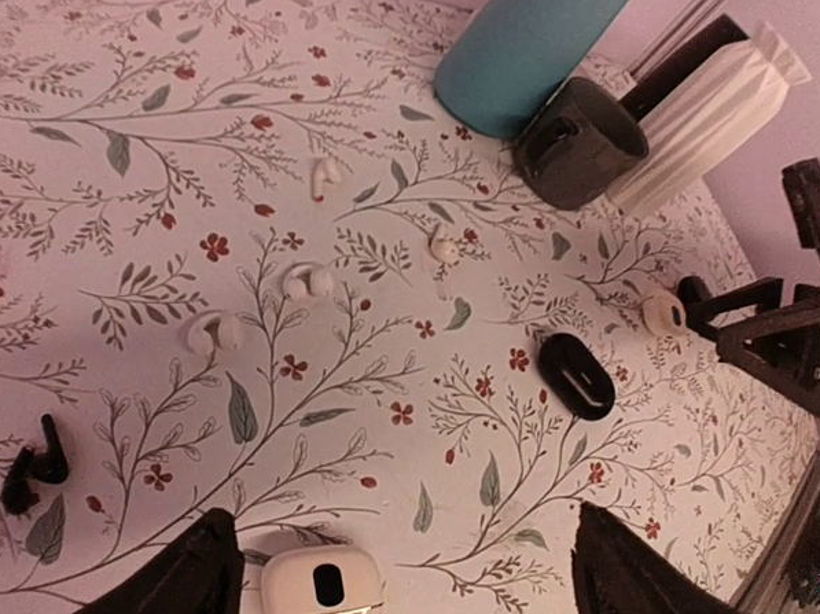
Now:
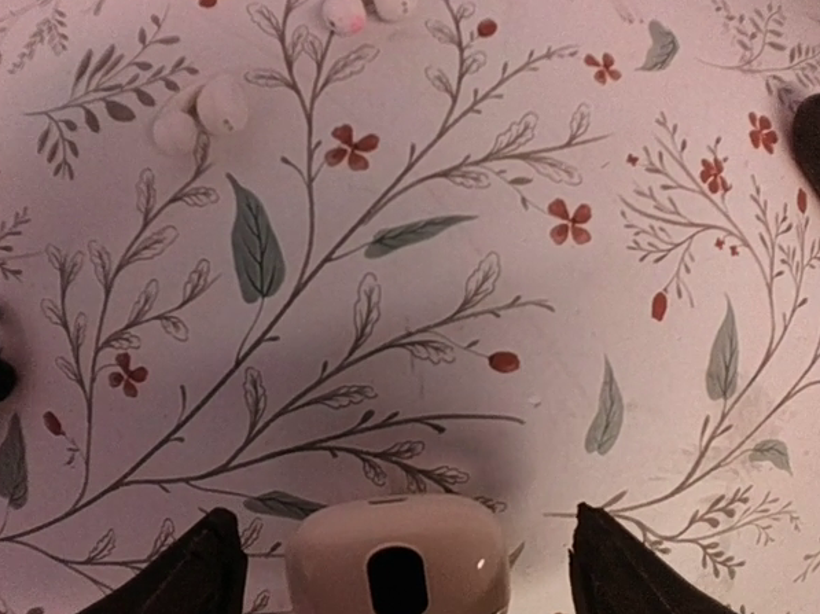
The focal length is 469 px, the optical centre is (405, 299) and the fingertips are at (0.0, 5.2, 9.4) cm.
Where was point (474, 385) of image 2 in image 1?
[354, 493]
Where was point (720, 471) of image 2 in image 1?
[496, 546]
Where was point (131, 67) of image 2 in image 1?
[163, 287]
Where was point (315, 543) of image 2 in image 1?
[281, 563]
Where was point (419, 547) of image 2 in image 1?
[339, 564]
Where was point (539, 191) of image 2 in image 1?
[386, 397]
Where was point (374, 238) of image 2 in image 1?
[304, 416]
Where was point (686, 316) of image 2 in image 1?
[465, 461]
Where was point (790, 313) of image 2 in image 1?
[534, 459]
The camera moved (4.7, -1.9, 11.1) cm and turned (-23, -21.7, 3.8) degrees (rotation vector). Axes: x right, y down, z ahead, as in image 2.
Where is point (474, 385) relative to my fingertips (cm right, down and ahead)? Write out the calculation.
In image 1: (354, 493)
Lens distortion: too large to triangulate
Depth: about 11.7 cm
Right of the camera = (x - centre x) * depth / focal length = (474 - 405) * 11.7 / 469 = 1.7 cm
Down from the camera = (y - centre y) * depth / focal length = (385 - 299) * 11.7 / 469 = 2.1 cm
From the fingertips = (right, down, depth) - fingertips = (1.7, 2.1, 11.7) - (0.0, 5.2, 9.4) = (1.7, -3.1, 2.3) cm
Is that point where the fingertips would close? no
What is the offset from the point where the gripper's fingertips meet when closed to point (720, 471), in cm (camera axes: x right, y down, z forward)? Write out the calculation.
In image 1: (496, 546)
Lens distortion: noticeable, but triangulation still works here
Without the rotation = (496, 546) rotated by (23, 21.7, -3.8) degrees = (693, 344)
Parallax in y = 344 - 471 = -127 px
Pixels from centre = 344 - 299 = 45 px
Depth = (focal length * move down - pixels from centre * move ahead) / parallax = (469 * (-1.9) - 45 * 11.1) / (-127) = (-891.1 - 499.5) / (-127) = -1390.6 / (-127) = 10.9 cm
Right of the camera: about 9.1 cm
Down from the camera: about 5.0 cm
From the fingertips = (right, down, depth) - fingertips = (9.1, 5.0, 10.9) - (0.0, 5.2, 9.4) = (9.1, -0.2, 1.5) cm
Is that point where the fingertips would close? no
